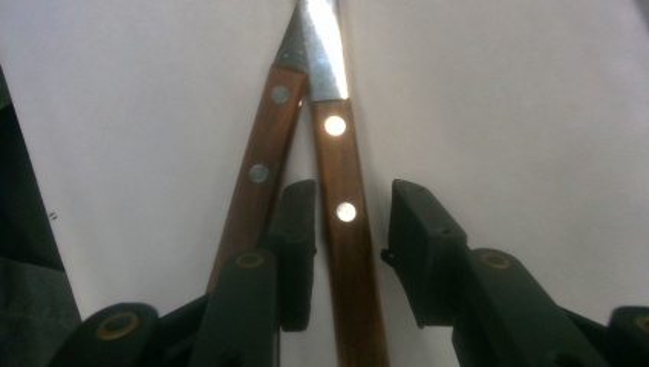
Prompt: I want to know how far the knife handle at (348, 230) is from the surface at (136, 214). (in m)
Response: 0.076

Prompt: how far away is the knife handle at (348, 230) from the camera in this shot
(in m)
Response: 0.107

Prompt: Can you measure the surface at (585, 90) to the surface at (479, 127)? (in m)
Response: 0.040

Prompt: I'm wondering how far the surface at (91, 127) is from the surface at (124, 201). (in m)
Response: 0.030

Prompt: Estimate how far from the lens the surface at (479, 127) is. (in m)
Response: 0.117

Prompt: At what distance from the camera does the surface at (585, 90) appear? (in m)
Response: 0.116

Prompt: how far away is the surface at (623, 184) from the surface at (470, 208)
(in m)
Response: 0.053

